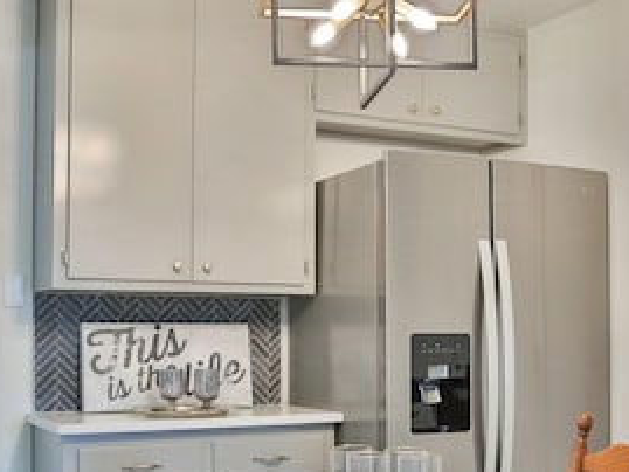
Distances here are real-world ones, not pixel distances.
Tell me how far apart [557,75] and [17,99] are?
6.64 ft

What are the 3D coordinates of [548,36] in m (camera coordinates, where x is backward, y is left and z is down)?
(-4.32, -0.94, -0.80)

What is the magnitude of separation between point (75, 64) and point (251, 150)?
0.65 metres

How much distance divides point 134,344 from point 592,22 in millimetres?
2070

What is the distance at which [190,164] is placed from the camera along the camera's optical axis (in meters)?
3.75

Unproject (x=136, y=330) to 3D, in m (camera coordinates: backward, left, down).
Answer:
(-3.94, 0.63, 0.34)

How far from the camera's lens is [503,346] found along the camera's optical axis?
365cm

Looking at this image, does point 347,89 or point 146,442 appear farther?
point 347,89

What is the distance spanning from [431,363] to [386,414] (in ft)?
0.79

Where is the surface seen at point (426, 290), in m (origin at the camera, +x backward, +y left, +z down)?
(-3.59, -0.37, 0.18)

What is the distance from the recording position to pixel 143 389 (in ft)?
12.8

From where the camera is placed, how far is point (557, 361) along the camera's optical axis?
12.4 ft

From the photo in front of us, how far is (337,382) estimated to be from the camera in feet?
12.4

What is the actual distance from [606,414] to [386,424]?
0.91 metres

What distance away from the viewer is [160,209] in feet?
12.1

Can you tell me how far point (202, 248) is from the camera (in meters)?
3.76

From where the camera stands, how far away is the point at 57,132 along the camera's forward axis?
3586 millimetres

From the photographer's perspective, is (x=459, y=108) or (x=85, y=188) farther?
(x=459, y=108)

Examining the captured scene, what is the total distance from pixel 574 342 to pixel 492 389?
405 mm

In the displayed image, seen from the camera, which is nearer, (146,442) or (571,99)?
(146,442)

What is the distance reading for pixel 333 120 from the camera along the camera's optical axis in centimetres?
407
